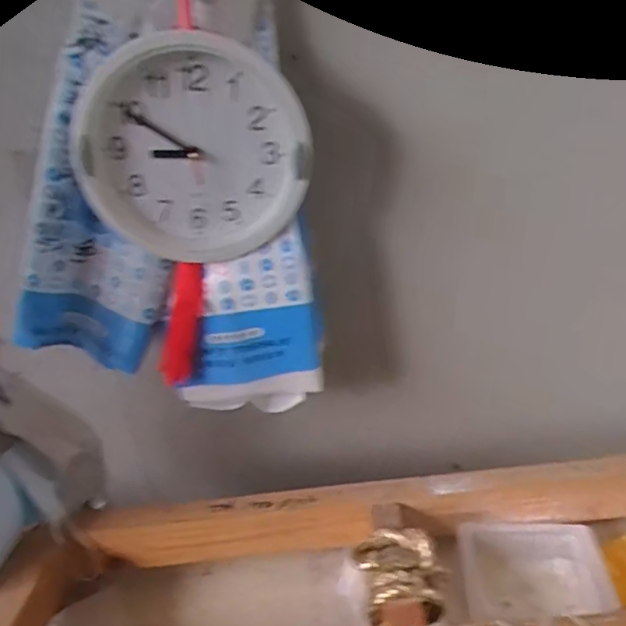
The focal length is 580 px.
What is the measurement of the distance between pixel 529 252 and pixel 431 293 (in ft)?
0.392

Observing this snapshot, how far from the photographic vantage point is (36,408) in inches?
17.08

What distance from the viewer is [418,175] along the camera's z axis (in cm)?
57.9

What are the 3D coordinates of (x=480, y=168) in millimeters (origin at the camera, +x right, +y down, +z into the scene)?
(174, -151, 609)

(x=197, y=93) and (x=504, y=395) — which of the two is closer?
(x=197, y=93)

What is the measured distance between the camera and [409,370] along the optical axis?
25.30 inches

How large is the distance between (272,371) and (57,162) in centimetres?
22.8

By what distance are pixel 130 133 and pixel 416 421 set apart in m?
0.441

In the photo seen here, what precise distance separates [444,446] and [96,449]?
394 mm

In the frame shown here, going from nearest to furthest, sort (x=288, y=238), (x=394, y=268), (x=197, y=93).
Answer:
1. (x=197, y=93)
2. (x=288, y=238)
3. (x=394, y=268)

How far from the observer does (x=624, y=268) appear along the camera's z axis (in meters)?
0.641

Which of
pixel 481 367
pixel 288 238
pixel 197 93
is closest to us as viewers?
pixel 197 93

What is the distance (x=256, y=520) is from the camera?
1.581 feet

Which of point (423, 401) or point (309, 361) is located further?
point (423, 401)

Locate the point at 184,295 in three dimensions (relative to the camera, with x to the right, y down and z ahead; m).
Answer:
(-0.102, -0.014, 0.461)

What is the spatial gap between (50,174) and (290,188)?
17.4 cm

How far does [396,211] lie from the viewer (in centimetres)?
57.7

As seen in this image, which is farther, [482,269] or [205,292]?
[482,269]

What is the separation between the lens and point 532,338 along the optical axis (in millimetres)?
659

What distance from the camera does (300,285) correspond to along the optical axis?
0.460m

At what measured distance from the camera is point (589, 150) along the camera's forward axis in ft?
2.040

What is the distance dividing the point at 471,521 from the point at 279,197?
0.296 meters

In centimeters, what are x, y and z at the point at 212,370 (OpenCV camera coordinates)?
(-8.3, 4.7, 48.2)
